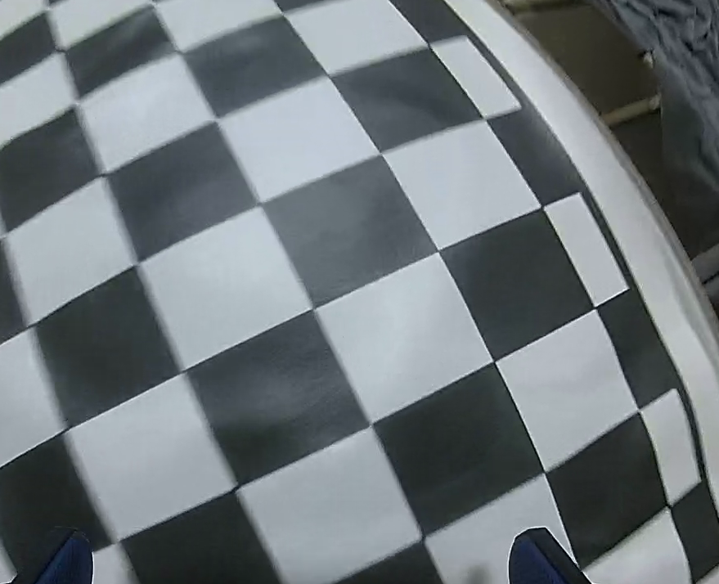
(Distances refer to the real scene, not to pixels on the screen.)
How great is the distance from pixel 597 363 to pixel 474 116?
82 mm

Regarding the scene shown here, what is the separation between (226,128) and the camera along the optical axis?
0.463 feet

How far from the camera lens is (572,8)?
1.118 metres

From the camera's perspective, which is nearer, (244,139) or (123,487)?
(123,487)

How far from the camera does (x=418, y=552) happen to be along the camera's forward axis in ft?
0.385

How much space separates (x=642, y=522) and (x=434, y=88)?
14.6 cm

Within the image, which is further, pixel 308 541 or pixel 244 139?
pixel 244 139

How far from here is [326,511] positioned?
0.117 metres

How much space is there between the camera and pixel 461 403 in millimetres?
128

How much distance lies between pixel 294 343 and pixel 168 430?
4.0 cm

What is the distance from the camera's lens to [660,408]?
5.24 inches

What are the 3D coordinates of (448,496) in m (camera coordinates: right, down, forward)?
(0.024, 0.051, 0.121)

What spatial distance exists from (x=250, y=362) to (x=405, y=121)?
8.4 centimetres

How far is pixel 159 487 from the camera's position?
11.4 cm

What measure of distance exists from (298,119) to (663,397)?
138 mm

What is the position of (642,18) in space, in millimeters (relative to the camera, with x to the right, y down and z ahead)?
(566, -567, 782)

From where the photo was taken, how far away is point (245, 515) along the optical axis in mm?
115

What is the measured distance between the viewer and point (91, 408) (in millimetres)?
117

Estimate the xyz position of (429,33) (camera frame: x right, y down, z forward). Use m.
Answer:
(0.026, -0.091, 0.159)

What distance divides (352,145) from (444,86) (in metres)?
0.039
